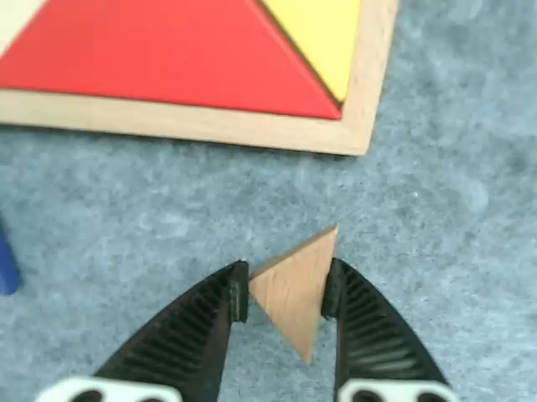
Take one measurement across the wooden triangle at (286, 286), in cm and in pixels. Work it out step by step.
Real size ≈ 2.4 cm
Edges: (250, 279), (322, 293)
Size in pixels = √((322 - 250)² + (293 - 279)²) = 73 px
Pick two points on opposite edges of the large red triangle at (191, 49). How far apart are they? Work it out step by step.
Real size ≈ 7.0 cm
Edges: (21, 34), (300, 60)
Size in pixels = √((300 - 21)² + (60 - 34)²) = 280 px
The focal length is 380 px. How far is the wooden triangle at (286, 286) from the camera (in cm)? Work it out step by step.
Depth = focal length × real size / size in pixels = 380 × 2.4 / 73 = 12.5 cm
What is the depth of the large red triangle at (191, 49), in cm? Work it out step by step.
Depth = focal length × real size / size in pixels = 380 × 7.0 / 280 = 9.5 cm
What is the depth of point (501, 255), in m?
0.136
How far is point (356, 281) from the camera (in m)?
0.113
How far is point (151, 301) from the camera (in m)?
0.144
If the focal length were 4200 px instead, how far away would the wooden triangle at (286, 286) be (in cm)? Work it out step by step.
Depth = focal length × real size / size in pixels = 4200 × 2.4 / 73 = 138.1 cm
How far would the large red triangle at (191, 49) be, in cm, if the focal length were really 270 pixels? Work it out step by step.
Depth = focal length × real size / size in pixels = 270 × 7.0 / 280 = 6.8 cm
